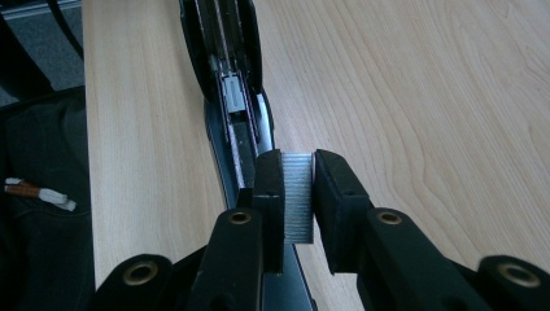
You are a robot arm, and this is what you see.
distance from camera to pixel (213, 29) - 191 mm
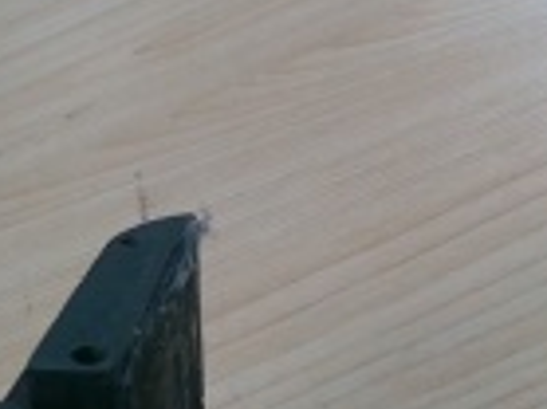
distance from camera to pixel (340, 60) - 316 mm
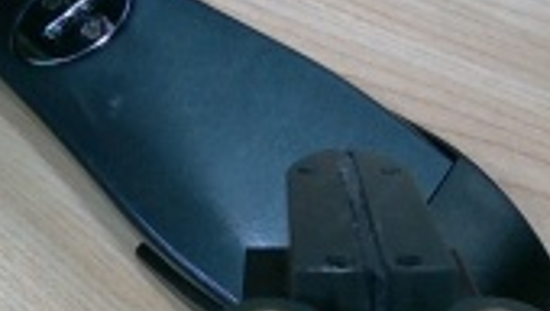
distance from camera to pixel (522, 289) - 114 mm
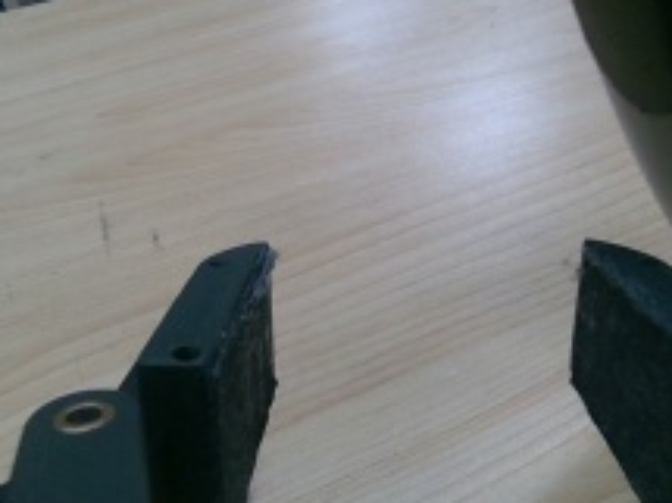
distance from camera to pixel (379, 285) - 271 mm
